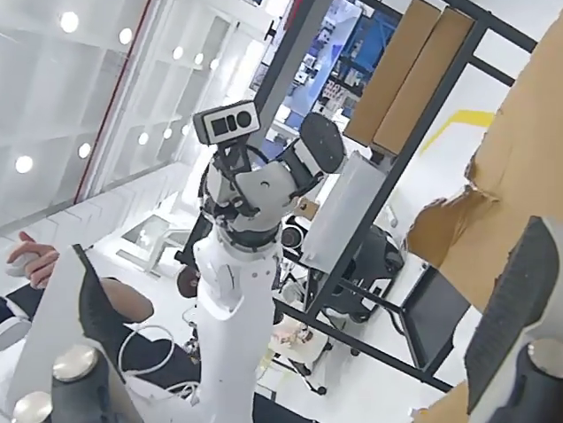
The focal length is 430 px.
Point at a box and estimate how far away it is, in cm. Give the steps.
Location: (421, 17)
Edges: (353, 139), (428, 3)
Span in pixels = sqrt((428 - 353)^2 + (139 - 3)^2) = 155 px
Real span ≈ 32.7 cm
Distance from the camera = focal length * real span / span in pixels = 430 * 32.7 / 155 = 90.7 cm
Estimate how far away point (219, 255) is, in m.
0.49
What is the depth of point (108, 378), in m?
0.08
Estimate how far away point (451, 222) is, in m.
0.37
